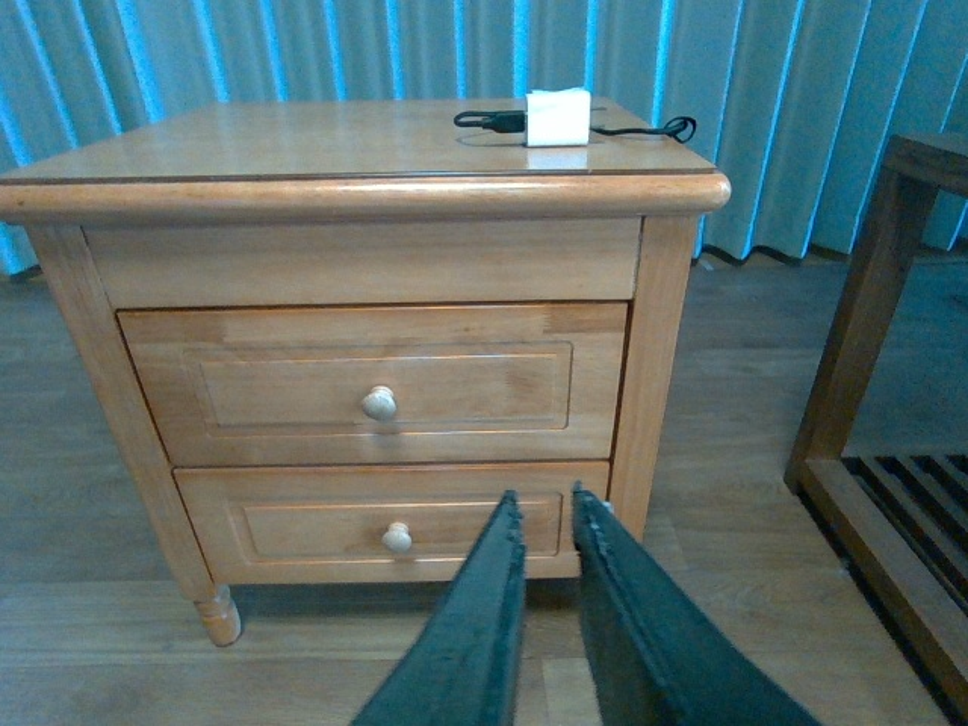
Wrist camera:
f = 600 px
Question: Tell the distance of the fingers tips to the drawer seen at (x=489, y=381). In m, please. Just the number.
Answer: 0.364

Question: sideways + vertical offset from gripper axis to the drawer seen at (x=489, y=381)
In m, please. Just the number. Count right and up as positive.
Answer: (-0.006, -0.170)

